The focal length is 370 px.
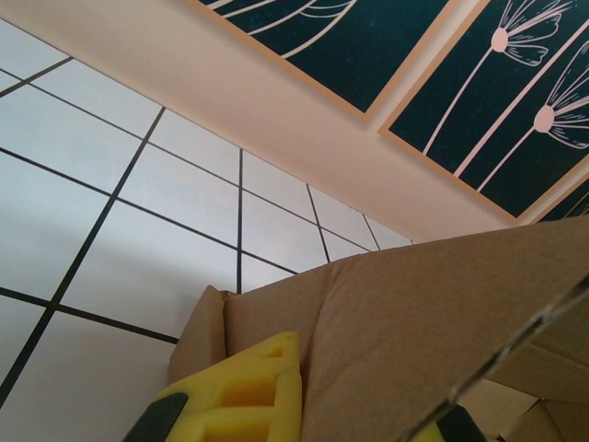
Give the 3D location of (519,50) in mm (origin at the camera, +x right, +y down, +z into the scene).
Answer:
(291, -222, 463)

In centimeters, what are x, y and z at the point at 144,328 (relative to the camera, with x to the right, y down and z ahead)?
(-7.6, 5.4, 18.6)

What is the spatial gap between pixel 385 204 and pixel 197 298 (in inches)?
16.34

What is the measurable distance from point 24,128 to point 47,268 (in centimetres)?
12.3

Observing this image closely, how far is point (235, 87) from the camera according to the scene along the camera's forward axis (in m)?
0.450

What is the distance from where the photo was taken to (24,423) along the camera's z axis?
0.131 m

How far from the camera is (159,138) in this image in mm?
338

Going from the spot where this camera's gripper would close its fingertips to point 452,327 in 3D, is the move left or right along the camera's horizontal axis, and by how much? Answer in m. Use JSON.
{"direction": "right", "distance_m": 0.023}

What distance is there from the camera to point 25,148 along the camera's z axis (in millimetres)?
231

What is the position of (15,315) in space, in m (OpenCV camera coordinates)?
(-0.119, 0.040, 0.155)

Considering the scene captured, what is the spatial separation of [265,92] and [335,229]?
19.7 centimetres

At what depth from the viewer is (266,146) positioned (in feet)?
1.617

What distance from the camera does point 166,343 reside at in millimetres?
187

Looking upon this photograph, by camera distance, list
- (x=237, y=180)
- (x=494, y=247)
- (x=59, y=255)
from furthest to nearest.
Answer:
(x=237, y=180) → (x=59, y=255) → (x=494, y=247)

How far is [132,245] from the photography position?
223 millimetres

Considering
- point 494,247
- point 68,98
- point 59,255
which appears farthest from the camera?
point 68,98

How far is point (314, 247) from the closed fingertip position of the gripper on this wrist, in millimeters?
261

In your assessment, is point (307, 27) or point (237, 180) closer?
point (237, 180)

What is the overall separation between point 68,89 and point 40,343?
0.245 meters

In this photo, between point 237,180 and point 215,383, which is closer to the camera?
point 215,383

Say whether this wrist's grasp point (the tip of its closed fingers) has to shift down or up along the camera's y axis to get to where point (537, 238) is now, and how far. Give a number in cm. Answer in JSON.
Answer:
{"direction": "up", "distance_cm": 3.2}

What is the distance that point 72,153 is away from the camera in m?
0.253

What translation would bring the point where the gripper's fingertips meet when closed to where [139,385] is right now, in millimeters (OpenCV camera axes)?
(-71, 39, 69)

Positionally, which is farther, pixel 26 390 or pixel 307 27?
pixel 307 27

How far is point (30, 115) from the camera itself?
0.258m

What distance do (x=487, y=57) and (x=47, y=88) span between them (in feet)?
1.616

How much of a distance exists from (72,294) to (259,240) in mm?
155
